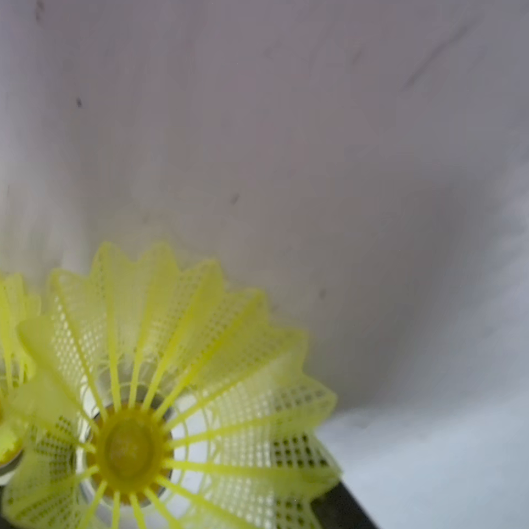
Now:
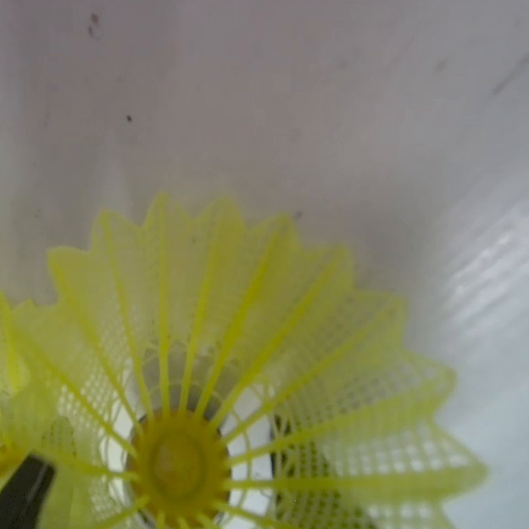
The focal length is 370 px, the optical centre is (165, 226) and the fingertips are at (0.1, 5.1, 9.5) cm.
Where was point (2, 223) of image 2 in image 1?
out of view
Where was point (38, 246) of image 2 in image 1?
[12, 220]
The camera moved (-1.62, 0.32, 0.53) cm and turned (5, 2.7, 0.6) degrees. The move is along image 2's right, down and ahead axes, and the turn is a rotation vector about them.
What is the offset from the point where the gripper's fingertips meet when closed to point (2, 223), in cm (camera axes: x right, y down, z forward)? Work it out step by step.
In image 1: out of view, so can't triangulate
Depth: about 10.5 cm
Right of the camera = (x - centre x) * depth / focal length = (2 - 165) * 10.5 / 370 = -4.6 cm
Down from the camera = (y - centre y) * depth / focal length = (223 - 226) * 10.5 / 370 = -0.1 cm
Offset = (right, down, depth) - fingertips = (-4.6, -0.1, 10.5) - (0.1, 5.1, 9.5) = (-4.7, -5.2, 1.0) cm
If I closed now, would that point be between the fingertips? no
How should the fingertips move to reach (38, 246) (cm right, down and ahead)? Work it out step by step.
In image 1: (12, 220)
Lens distortion: small
With the camera's turn undone = (12, 220) rotated by (-5, -2.7, -0.6) degrees = (-9, 254)
Parallax in x = -9 - 38 = -47 px
Pixels from centre = -9 - 165 = -174 px
Depth = (focal length * move right - pixels from centre * move ahead) / parallax = (370 * (-1.62) - (-174) * 0.53) / (-47) = (-599.4 - (-92.22)) / (-47) = -507.18 / (-47) = 10.8 cm
Right of the camera = (x - centre x) * depth / focal length = (38 - 165) * 10.8 / 370 = -3.7 cm
Down from the camera = (y - centre y) * depth / focal length = (246 - 226) * 10.8 / 370 = 0.6 cm
Offset = (right, down, depth) - fingertips = (-3.7, 0.6, 10.8) - (0.1, 5.1, 9.5) = (-3.8, -4.5, 1.3) cm
If I closed now, would that point be between the fingertips? no
